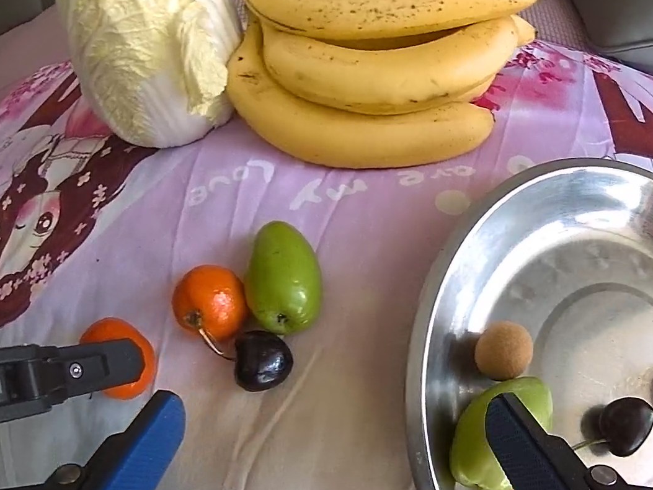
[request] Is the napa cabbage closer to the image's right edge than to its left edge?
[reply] no
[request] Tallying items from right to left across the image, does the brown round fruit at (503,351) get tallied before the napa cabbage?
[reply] yes
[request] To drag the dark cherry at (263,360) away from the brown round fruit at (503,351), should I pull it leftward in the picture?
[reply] yes
